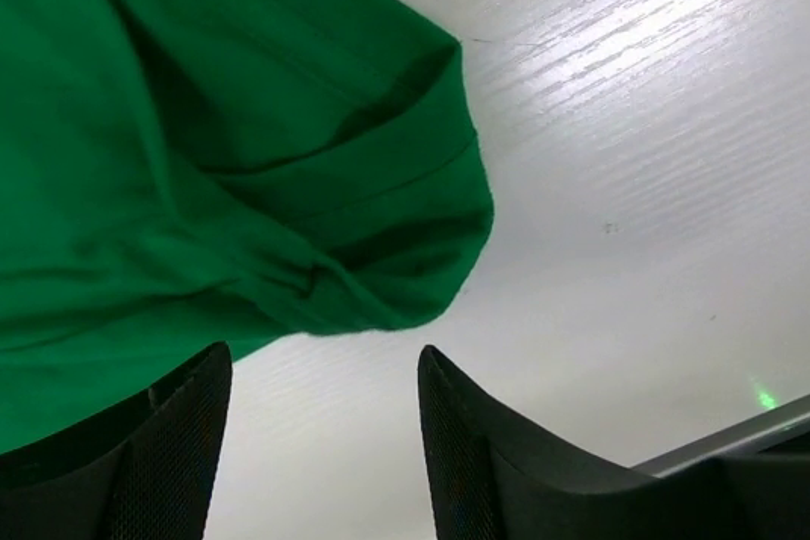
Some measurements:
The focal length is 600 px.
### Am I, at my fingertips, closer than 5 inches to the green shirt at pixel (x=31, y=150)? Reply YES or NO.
YES

